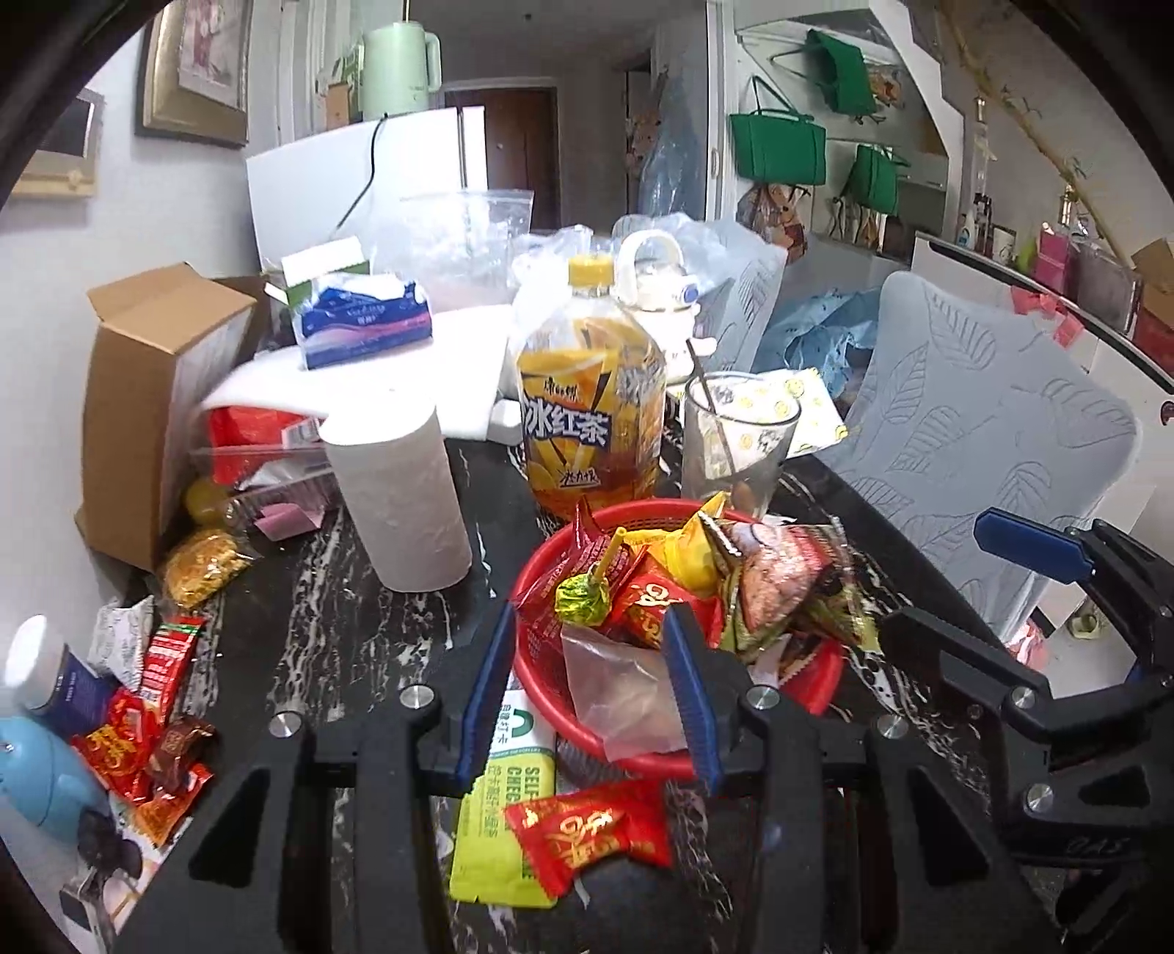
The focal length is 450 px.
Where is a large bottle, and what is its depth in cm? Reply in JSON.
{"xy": [588, 369], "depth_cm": 26.9}
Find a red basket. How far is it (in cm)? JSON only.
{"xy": [540, 667], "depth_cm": 20.6}
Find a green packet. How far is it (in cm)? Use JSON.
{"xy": [491, 869], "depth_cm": 16.0}
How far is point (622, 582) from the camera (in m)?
0.220
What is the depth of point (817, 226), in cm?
174.9
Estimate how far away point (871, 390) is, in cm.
55.5
